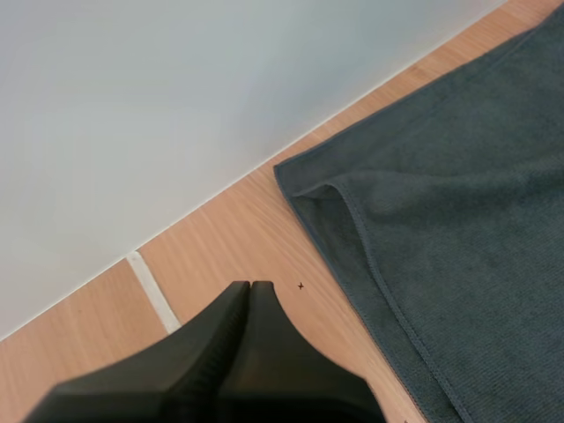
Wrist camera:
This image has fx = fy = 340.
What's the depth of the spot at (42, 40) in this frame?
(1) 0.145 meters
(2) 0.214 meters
(1) 0.145 meters
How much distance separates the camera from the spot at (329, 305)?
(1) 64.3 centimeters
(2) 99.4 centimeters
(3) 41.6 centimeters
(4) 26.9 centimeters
(4) 26.9 centimeters
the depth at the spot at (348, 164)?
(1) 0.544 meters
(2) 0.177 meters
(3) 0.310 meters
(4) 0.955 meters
(3) 0.310 meters
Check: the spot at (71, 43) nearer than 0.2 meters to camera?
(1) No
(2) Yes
(2) Yes
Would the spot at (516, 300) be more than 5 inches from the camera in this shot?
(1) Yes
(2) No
(1) Yes
